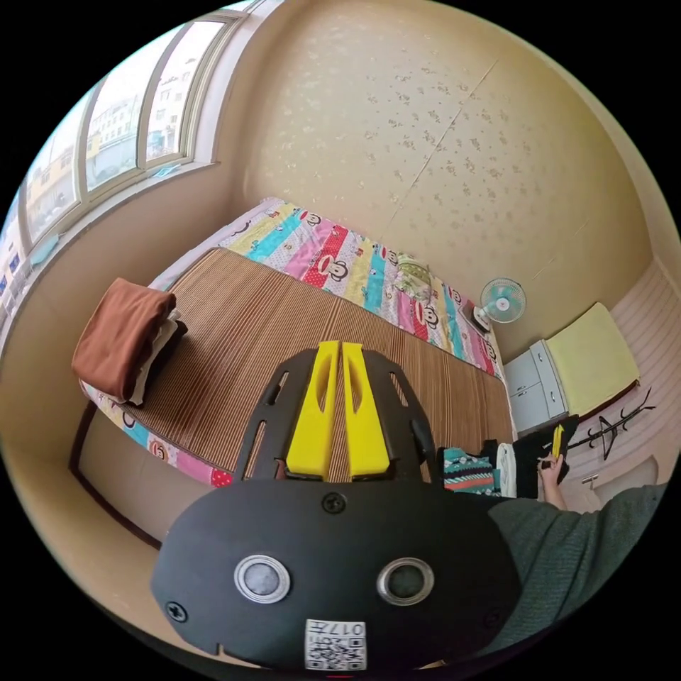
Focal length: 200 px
Can you see the brown striped bed mat?
Answer: yes
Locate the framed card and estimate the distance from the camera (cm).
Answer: I can't find the framed card in this picture.
How much distance lies between the fan at (503, 301) and pixel (235, 262), point to point?
Answer: 226.2 cm
